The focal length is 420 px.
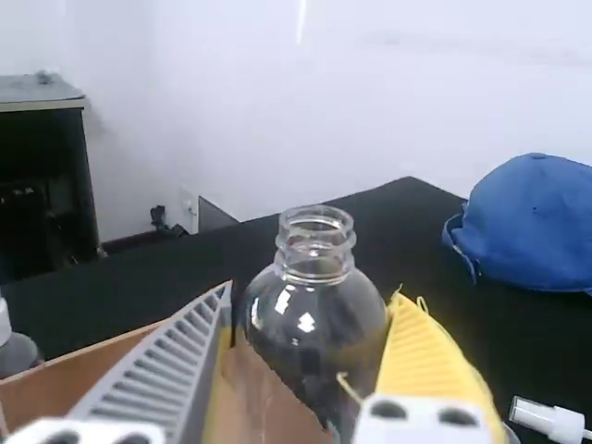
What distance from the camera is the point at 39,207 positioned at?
1379mm

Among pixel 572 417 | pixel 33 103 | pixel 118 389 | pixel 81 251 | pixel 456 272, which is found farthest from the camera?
pixel 81 251

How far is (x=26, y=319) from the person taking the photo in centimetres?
37.4

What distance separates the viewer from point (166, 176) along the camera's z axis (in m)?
1.551

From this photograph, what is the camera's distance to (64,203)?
145.9 cm

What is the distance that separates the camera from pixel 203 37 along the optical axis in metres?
1.127

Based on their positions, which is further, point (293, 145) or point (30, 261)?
point (30, 261)

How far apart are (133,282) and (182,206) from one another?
1057 millimetres

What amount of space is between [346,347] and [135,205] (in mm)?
1585

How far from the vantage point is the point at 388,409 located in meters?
0.077

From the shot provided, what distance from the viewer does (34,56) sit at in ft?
4.481

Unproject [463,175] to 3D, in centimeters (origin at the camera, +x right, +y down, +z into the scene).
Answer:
(27.7, -6.3, 65.2)

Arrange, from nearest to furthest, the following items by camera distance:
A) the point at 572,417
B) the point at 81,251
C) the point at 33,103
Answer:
the point at 572,417 → the point at 33,103 → the point at 81,251

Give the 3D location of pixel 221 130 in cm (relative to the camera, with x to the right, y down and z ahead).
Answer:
(-17.5, -23.6, 116.3)

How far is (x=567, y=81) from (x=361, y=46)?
0.337 metres

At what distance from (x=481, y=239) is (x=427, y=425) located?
1.306 ft

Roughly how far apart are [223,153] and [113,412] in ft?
3.729

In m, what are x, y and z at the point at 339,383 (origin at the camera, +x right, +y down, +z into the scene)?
(0.014, 0.042, 0.105)

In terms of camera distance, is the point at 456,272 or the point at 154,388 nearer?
the point at 154,388

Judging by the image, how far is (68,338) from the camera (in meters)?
0.353

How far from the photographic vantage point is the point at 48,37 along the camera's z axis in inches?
53.32

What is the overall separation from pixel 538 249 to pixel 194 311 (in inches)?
15.36
